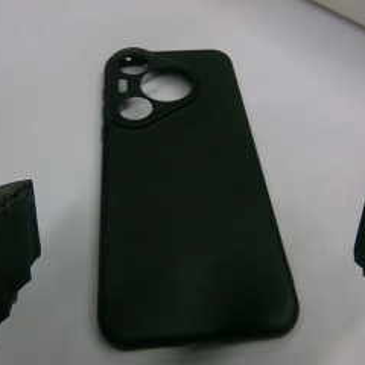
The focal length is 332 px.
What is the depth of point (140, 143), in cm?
16.3
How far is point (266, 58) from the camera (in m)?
0.215
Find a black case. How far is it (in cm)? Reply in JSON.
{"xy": [189, 199], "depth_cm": 14.7}
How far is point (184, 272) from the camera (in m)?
0.131
